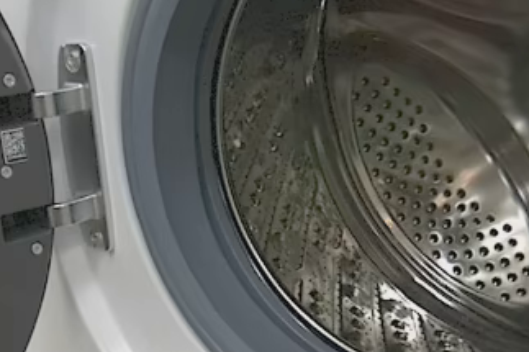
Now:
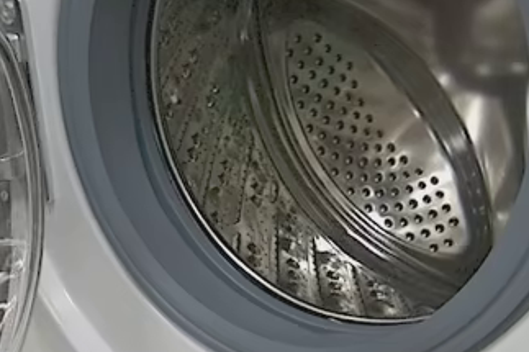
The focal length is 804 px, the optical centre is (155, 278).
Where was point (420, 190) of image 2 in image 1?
[491, 237]
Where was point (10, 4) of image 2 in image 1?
[76, 52]
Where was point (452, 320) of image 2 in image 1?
out of view
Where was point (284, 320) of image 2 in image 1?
out of view
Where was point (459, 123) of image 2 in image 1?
out of view
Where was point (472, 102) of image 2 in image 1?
out of view
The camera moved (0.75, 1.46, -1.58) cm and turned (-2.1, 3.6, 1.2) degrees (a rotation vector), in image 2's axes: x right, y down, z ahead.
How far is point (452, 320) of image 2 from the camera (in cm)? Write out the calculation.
Match in image 1: out of view, so can't triangulate
Estimated depth ≈ 41.2 cm
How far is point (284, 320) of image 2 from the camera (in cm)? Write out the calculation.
Match in image 1: out of view, so can't triangulate
Estimated depth ≈ 53.3 cm
